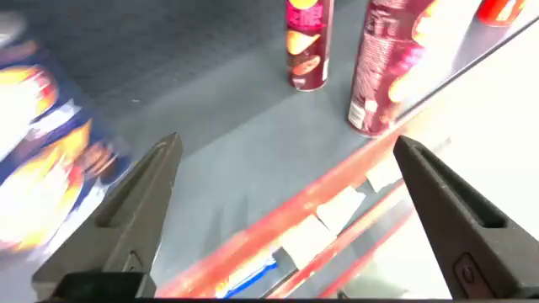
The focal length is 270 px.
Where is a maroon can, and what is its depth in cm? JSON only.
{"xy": [309, 13], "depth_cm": 34.9}
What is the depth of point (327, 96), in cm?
43.2
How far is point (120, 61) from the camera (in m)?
0.415
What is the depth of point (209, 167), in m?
0.377
